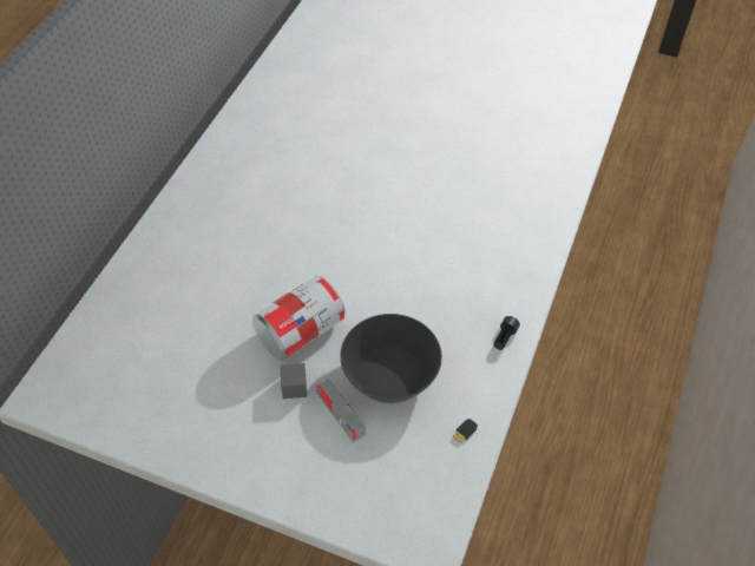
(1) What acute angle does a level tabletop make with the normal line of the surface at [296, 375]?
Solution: 90 deg
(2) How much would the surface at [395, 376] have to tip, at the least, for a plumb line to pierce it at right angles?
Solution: 0 deg
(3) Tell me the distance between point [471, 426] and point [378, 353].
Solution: 6.5 inches
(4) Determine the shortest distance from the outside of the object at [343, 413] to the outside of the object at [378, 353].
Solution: 0.8 inches
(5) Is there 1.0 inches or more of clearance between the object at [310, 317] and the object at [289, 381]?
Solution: no
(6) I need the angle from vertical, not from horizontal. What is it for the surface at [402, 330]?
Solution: 25 deg
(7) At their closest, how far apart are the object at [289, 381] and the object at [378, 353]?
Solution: 2.0 inches
